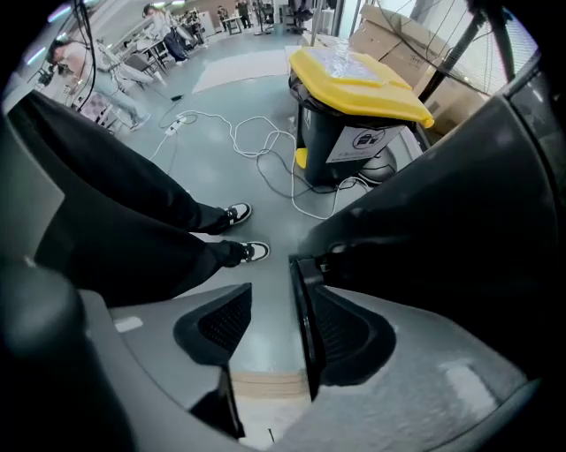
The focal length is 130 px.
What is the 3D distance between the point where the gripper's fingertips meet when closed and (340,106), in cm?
34.8

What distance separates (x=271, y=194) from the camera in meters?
0.702

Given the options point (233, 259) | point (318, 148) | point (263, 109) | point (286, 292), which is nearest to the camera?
point (318, 148)

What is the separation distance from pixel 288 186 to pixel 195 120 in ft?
3.260

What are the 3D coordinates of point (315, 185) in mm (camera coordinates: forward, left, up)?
(695, -170, 182)

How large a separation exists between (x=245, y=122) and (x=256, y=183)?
49.6 centimetres

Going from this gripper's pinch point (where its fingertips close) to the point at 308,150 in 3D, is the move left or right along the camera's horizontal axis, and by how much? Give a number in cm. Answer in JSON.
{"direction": "right", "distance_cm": 11.1}

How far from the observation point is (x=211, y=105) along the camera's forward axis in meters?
0.851

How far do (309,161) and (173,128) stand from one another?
124.5 centimetres

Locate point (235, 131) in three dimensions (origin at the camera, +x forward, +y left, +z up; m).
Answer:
(0.783, 0.325, 0.602)

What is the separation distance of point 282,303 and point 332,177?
684 millimetres

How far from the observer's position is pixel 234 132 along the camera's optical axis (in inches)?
30.75

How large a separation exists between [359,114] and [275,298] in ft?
2.586

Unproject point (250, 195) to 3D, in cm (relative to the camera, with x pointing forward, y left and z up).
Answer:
(70.8, 17.8, 13.1)

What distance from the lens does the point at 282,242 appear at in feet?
2.184

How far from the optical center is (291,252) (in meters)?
0.657

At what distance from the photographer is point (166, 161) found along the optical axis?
784mm

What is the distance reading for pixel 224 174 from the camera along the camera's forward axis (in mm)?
737

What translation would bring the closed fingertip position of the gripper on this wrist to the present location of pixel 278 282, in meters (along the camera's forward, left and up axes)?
(0.534, 0.021, -0.264)

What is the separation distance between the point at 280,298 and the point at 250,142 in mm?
923

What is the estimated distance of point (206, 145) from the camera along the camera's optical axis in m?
0.780

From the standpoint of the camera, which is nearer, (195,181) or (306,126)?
(306,126)

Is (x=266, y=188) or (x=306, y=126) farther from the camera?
(x=266, y=188)

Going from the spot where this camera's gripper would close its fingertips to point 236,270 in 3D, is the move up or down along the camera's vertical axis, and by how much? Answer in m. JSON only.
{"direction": "down", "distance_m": 0.216}

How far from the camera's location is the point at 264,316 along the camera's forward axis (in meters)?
0.618

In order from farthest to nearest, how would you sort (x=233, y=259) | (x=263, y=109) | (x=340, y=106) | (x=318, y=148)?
1. (x=263, y=109)
2. (x=233, y=259)
3. (x=318, y=148)
4. (x=340, y=106)

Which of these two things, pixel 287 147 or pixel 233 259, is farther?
pixel 287 147
